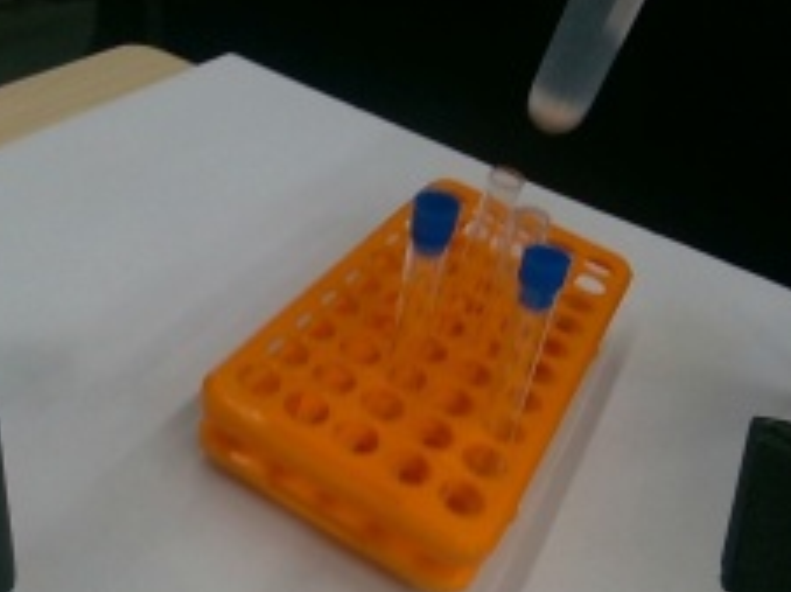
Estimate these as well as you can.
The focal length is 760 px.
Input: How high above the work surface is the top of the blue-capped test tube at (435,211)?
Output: about 13.1 cm
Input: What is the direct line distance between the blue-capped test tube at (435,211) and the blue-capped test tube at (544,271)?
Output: about 4.1 cm
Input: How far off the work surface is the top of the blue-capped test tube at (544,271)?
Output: about 12.6 cm
